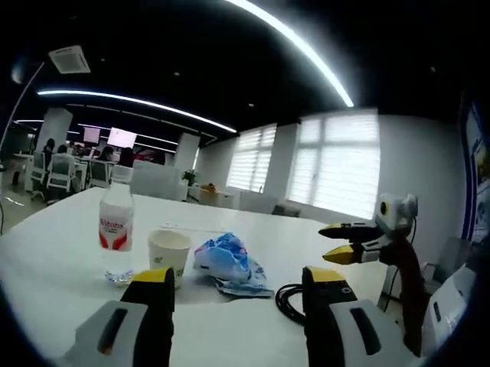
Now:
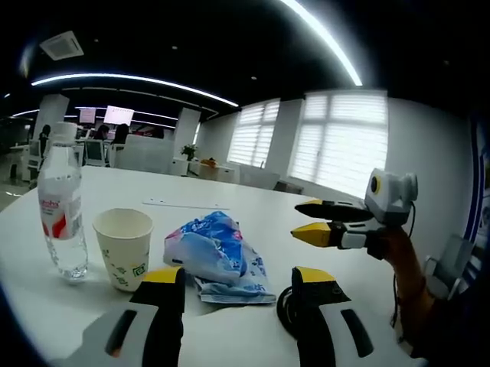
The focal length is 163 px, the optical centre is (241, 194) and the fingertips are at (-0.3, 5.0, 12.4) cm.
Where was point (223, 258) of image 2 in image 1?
[237, 264]
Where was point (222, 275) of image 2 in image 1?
[236, 276]
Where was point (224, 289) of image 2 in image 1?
[238, 285]
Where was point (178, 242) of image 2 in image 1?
[205, 253]
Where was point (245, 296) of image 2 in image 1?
[252, 290]
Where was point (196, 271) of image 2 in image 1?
[218, 273]
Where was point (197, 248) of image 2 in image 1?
[219, 258]
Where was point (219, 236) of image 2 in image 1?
[231, 251]
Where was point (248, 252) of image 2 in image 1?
[252, 264]
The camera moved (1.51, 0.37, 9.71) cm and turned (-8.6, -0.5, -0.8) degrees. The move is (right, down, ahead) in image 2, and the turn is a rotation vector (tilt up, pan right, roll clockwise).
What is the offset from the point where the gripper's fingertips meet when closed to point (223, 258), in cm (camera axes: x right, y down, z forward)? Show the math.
Match in image 1: (237, 264)
Lens distortion: too large to triangulate
Depth ≈ 18.0 cm
Right of the camera ≈ -2.1 cm
Down from the camera ≈ 7.4 cm
From the fingertips = (right, down, depth) - fingertips = (-2.1, 7.4, 18.0) - (-0.3, 5.0, 12.4) = (-1.8, 2.4, 5.6) cm
Between the fingers? no
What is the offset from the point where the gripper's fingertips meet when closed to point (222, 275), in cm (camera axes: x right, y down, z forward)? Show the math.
Match in image 1: (236, 276)
Lens distortion: too large to triangulate
Depth ≈ 17.7 cm
Right of the camera ≈ -2.3 cm
Down from the camera ≈ 9.7 cm
From the fingertips = (right, down, depth) - fingertips = (-2.3, 9.7, 17.7) - (-0.3, 5.0, 12.4) = (-2.0, 4.7, 5.3) cm
Between the fingers? no
